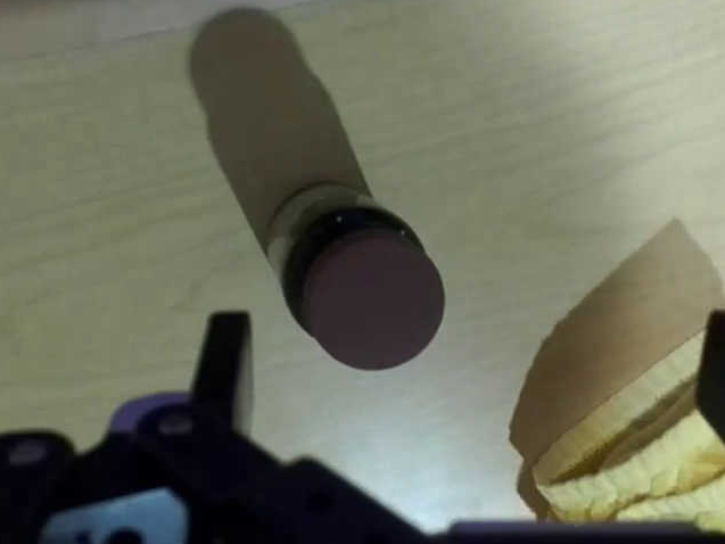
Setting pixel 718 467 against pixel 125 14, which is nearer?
pixel 125 14

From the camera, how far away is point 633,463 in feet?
1.065

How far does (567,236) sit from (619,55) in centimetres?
7.4

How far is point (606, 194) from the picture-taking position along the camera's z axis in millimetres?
343

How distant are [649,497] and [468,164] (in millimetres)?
147

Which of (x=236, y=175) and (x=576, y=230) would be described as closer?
(x=236, y=175)

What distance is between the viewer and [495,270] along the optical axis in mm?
341

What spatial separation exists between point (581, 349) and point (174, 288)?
17.1 centimetres

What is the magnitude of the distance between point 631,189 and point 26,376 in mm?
249

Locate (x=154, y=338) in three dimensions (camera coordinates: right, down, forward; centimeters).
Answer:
(-8.0, 2.6, 31.8)

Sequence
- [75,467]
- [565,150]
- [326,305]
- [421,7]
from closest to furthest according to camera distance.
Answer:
1. [75,467]
2. [326,305]
3. [421,7]
4. [565,150]

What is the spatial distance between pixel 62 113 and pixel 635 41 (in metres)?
0.220

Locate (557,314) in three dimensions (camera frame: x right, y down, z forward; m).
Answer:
(0.080, 0.018, 0.351)

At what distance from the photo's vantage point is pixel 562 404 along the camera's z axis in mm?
361

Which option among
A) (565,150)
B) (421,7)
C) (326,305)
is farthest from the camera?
(565,150)

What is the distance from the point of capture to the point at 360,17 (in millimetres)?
308

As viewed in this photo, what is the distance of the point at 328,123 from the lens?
31.4cm

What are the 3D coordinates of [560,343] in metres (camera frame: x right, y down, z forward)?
(0.082, 0.030, 0.354)

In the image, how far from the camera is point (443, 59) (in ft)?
1.042

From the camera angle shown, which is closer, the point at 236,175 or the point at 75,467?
the point at 75,467

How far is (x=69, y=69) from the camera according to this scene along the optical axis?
0.291m

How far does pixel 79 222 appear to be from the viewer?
30.3 cm

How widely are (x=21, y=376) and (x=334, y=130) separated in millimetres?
150
